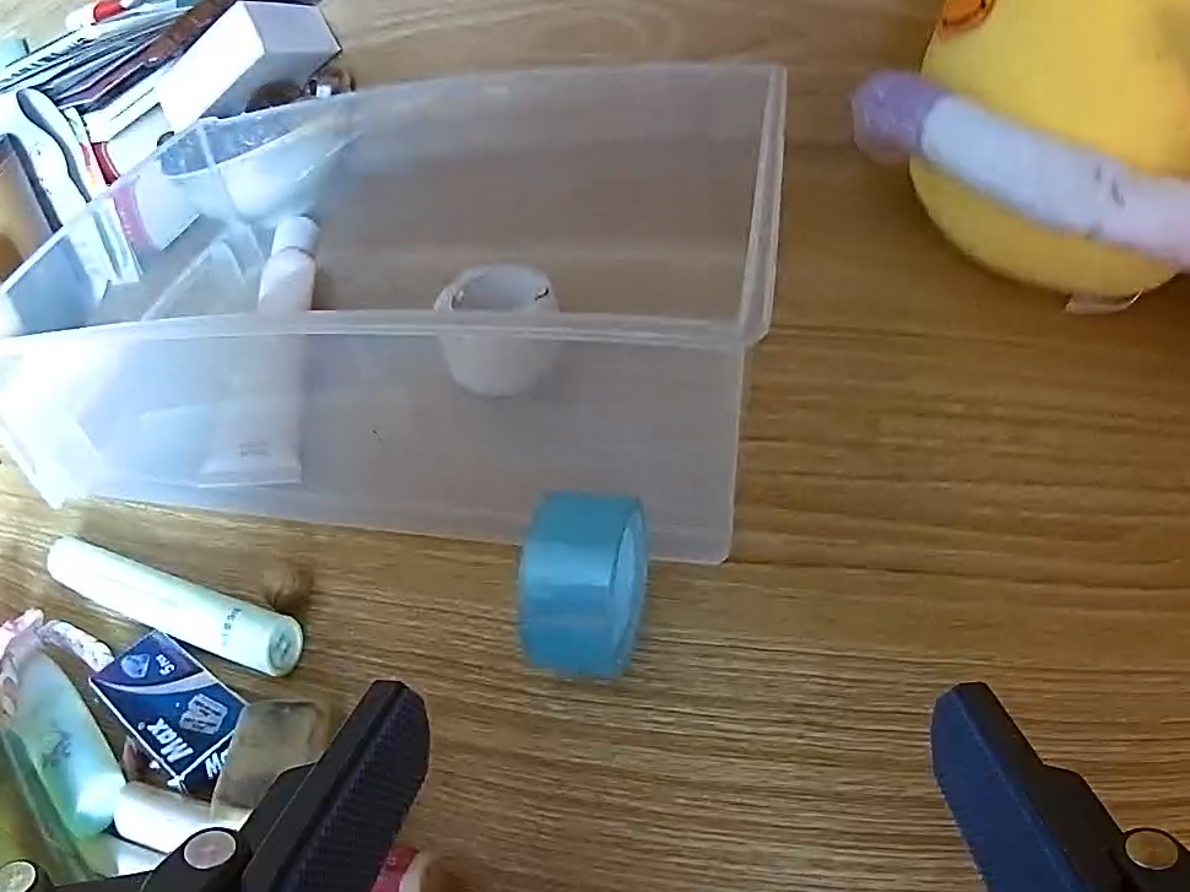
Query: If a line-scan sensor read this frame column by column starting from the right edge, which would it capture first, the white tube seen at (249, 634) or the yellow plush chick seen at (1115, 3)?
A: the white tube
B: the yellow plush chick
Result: B: the yellow plush chick
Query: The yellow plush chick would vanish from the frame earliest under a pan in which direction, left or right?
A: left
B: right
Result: A: left
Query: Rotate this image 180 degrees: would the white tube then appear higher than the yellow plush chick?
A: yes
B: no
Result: A: yes
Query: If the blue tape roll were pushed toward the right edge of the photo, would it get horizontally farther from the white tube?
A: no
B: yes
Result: B: yes
